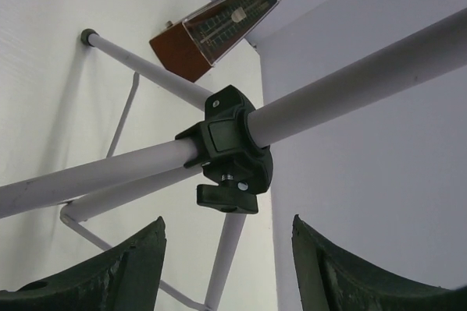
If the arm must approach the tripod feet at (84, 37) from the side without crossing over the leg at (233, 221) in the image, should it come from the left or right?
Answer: left
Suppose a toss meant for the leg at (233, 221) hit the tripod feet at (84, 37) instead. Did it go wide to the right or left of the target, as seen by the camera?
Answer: left
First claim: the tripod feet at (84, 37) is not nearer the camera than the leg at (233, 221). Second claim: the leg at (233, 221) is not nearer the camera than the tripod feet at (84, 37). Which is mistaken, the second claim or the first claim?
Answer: the second claim
